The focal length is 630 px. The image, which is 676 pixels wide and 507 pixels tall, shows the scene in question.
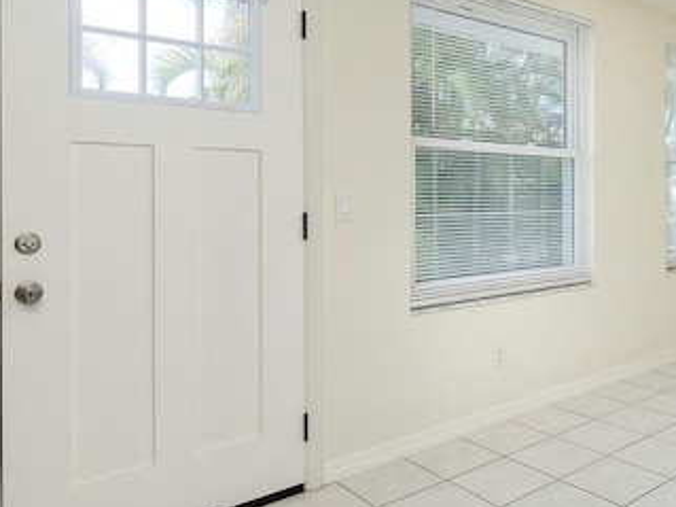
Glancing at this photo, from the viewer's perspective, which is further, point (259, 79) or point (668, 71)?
point (668, 71)

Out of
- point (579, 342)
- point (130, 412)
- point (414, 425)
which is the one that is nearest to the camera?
point (130, 412)

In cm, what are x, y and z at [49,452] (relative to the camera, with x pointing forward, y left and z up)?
(231, 88, -62)

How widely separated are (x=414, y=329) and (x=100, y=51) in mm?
1734

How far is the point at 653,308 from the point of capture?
409 centimetres

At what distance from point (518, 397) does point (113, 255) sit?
220 centimetres

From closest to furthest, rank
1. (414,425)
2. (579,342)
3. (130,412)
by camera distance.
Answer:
(130,412), (414,425), (579,342)

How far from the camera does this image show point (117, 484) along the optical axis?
2421 millimetres

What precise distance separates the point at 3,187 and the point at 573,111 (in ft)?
9.65

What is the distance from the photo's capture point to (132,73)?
7.71ft

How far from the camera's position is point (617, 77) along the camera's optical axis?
3.77 m

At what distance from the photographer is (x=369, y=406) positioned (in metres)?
2.94

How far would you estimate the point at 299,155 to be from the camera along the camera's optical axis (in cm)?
267

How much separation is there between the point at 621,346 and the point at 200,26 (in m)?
3.16

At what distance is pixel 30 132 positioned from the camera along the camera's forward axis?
2217mm

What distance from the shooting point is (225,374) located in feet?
8.51

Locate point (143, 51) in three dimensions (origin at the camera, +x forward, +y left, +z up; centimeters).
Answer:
(236, 66, 71)

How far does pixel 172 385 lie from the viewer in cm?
250

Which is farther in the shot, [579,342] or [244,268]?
[579,342]

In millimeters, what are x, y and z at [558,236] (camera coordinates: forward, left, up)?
(3705, -1363, 100)

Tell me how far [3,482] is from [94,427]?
269 mm

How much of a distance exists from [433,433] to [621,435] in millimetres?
954

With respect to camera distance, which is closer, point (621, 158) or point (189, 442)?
point (189, 442)
